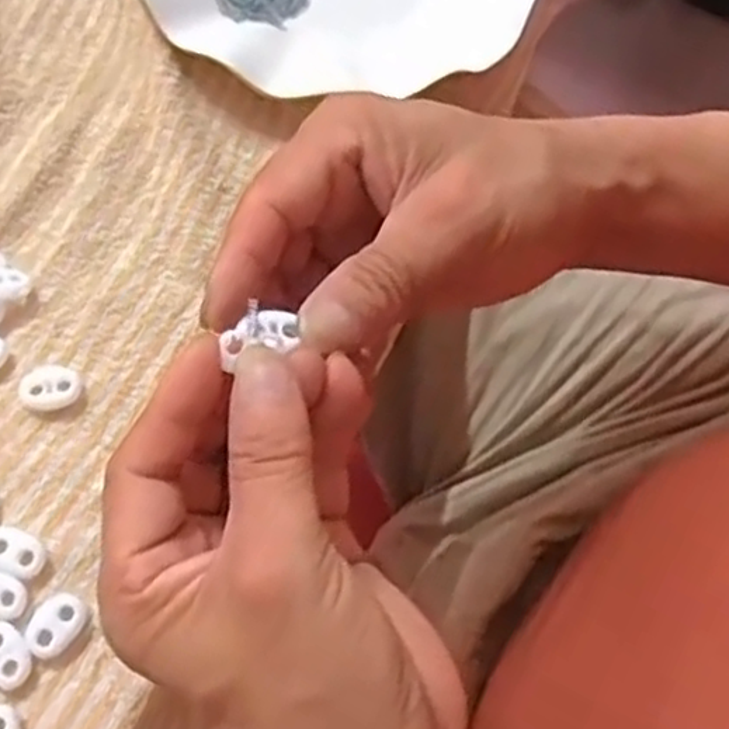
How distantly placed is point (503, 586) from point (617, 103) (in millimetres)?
866

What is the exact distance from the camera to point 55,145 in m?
0.360

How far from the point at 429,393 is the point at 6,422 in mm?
238

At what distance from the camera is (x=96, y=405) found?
33.4 cm

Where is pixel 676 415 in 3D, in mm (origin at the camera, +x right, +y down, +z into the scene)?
(134, 21, 424)

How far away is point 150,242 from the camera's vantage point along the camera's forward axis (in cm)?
35.8

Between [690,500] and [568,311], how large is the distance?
11.1cm

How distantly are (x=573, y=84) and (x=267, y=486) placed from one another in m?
0.964

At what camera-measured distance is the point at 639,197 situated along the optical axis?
0.331 m

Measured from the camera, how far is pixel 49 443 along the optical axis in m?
0.326

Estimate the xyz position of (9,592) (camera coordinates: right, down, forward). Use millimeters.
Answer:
(-123, 78, 305)

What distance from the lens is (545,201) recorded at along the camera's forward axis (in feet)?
0.939

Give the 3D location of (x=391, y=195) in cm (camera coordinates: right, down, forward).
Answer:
(0.7, -5.3, 28.5)

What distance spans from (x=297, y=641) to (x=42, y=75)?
27.2 centimetres

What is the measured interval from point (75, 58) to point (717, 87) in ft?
3.094

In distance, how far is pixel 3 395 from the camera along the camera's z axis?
12.95 inches

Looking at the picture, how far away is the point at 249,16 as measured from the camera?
388mm

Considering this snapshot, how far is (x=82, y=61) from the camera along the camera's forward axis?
37.9cm
